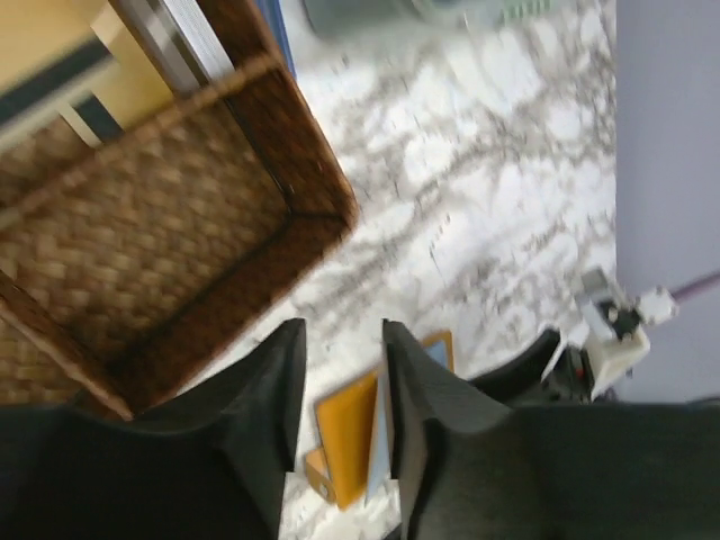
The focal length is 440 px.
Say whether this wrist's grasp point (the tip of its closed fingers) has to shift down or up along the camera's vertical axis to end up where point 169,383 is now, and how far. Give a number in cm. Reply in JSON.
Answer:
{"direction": "down", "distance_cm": 3.2}

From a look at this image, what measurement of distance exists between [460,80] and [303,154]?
227 millimetres

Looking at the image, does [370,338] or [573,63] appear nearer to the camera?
[370,338]

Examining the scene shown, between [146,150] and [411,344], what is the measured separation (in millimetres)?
201

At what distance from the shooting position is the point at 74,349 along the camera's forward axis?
0.213 metres

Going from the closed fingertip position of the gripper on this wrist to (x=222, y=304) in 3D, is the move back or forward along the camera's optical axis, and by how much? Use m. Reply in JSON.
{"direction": "forward", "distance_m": 0.098}

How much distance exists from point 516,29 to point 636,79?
26.9cm

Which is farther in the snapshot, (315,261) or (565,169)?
(565,169)

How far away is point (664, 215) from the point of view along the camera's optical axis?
62.7 centimetres

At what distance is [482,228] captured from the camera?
0.448 m

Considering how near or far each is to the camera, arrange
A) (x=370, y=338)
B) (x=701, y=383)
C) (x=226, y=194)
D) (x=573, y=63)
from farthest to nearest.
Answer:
(x=701, y=383) → (x=573, y=63) → (x=370, y=338) → (x=226, y=194)

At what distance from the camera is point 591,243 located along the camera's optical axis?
2.012 feet

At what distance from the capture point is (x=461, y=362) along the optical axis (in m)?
0.459

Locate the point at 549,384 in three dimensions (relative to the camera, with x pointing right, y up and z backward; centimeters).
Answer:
(12.3, -7.2, -29.1)

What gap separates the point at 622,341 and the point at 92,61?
13.56 inches

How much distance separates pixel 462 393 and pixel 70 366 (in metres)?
0.174

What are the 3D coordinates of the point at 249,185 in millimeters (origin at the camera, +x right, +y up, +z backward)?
(-73, 58, -282)

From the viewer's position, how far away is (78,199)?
0.730ft

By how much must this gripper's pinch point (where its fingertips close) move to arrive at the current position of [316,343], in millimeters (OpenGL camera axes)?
(-29, -33, -189)

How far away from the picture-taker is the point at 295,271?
0.236m

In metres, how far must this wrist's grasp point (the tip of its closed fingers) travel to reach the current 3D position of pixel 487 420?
0.085

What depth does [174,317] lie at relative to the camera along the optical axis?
26.1cm

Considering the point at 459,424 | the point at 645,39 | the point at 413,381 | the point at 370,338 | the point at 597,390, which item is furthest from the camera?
the point at 645,39

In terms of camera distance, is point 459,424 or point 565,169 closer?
point 459,424

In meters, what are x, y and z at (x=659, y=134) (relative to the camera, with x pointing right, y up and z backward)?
(0.406, 0.194, -0.598)

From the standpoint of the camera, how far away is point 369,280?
1.192ft

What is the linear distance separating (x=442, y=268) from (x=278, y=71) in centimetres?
25.7
